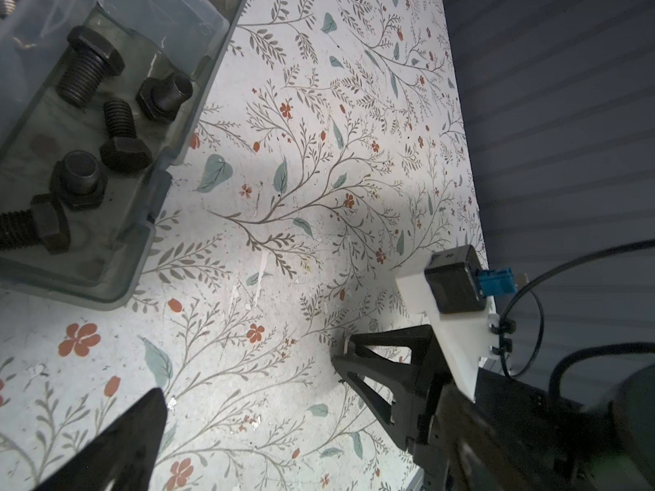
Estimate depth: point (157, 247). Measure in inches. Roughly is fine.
Point (157, 247) sits about 6 in away.
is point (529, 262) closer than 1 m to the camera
Yes.
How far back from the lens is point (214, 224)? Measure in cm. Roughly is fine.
19 cm from the camera.
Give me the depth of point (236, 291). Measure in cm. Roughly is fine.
That's 20 cm.
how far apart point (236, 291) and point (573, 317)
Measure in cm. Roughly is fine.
I'd say 65 cm.
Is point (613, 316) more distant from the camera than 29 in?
No.
